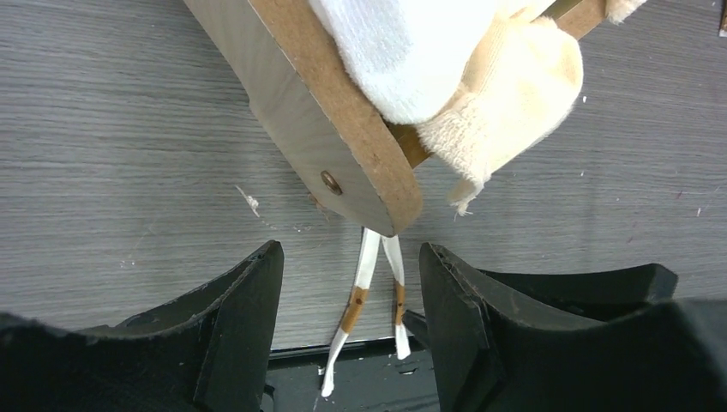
What's nearer the camera in this picture, the spot at column 180, row 189 or the spot at column 274, row 266? Checking the spot at column 180, row 189 against the spot at column 274, row 266, the one with less depth is the spot at column 274, row 266.
From where this photo was taken, how far away is the spot at column 591, row 184, in inches? A rough figure will do. From the lens, the spot at column 591, row 184 is about 13 inches away.
How much distance separates the camera from the spot at column 14, row 196, in inches? A rough figure will do. The distance between the lens and the spot at column 14, row 196 is 8 inches.
Looking from the camera, how much further away is the spot at column 271, row 390 than the spot at column 261, row 280, in inches? A rough figure will do. The distance from the camera to the spot at column 271, row 390 minus the distance to the spot at column 261, row 280 comes out to 5 inches.
